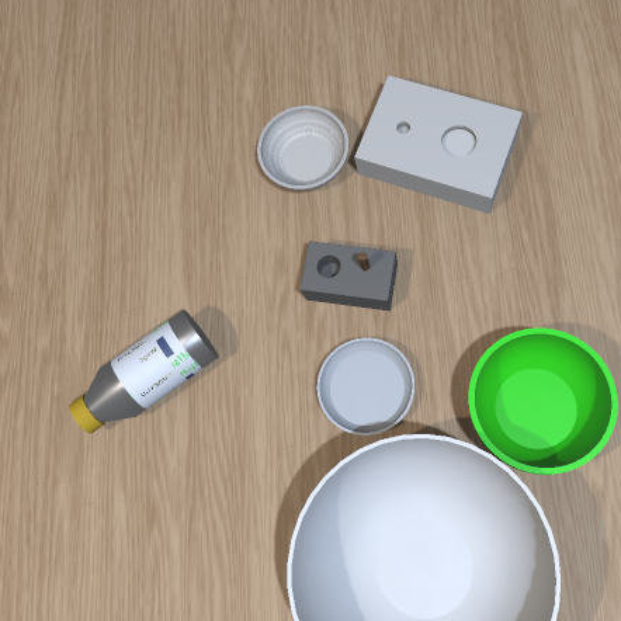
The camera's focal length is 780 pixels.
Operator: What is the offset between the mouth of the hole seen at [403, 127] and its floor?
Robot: 0.4 inches.
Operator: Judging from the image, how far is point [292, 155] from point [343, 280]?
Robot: 5.7 inches.
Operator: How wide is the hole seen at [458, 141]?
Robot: 1.2 inches.
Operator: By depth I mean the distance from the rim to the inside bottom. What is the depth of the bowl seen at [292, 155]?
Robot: 0.9 inches.
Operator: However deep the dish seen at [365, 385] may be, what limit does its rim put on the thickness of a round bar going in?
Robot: 3.0 inches.
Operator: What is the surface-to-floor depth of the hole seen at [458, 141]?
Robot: 0.3 inches.
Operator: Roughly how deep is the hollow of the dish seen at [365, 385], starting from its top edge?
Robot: 0.4 inches.
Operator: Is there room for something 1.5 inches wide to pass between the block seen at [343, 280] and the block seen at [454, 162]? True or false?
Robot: True.
